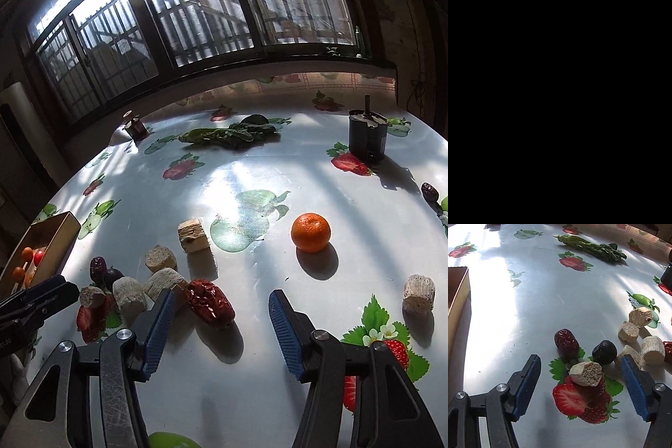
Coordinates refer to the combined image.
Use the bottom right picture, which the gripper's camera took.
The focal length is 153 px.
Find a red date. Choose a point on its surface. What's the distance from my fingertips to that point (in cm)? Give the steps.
Where the fingertips would meet: pixel (580, 356), depth ≈ 13.1 cm
Red date: pixel (566, 341), depth ≈ 14.9 cm
Forward = object depth - fingertip depth = 14.9 - 13.1 = 1.8 cm
Right of the fingertips ≈ -1.4 cm
Down from the fingertips ≈ -1.0 cm
Total distance = √(forward² + right² + down²) = √(1.8² + (-1.4)² + (-1.0)²) = 2.5 cm
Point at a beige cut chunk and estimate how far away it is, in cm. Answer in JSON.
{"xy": [586, 373], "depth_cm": 12.8}
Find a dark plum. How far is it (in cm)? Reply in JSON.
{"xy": [604, 351], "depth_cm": 15.3}
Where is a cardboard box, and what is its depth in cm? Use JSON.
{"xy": [457, 303], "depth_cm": 12.8}
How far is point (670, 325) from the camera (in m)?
0.258
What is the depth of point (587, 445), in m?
0.099
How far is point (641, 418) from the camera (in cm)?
12.7
